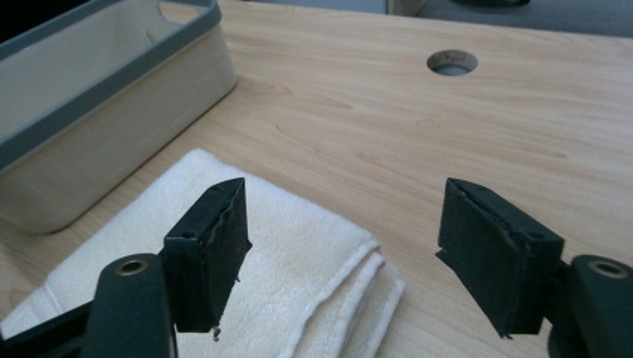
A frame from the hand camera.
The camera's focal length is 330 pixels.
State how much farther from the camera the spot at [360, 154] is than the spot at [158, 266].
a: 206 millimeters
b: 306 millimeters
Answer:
a
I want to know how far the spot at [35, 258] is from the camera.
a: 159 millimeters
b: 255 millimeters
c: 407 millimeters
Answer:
b
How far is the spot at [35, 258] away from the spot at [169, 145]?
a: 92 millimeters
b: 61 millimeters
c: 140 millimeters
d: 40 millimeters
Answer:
c
